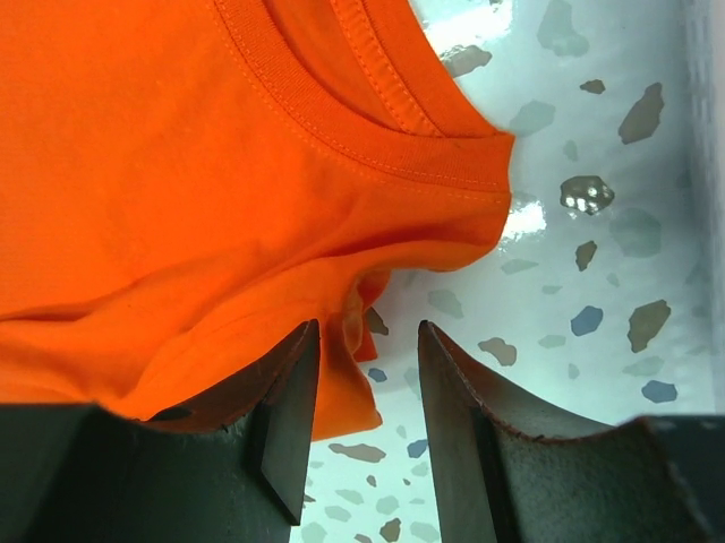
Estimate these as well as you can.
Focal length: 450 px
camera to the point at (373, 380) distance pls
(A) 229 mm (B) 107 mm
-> (A)
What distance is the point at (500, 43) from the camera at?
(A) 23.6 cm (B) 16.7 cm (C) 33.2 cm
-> (B)
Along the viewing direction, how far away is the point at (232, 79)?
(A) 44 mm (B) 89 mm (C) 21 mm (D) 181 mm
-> (D)
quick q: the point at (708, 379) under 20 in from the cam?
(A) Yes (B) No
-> (A)
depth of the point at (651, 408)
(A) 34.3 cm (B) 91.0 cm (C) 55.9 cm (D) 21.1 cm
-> (D)
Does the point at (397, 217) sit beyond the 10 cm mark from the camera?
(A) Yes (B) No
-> (A)
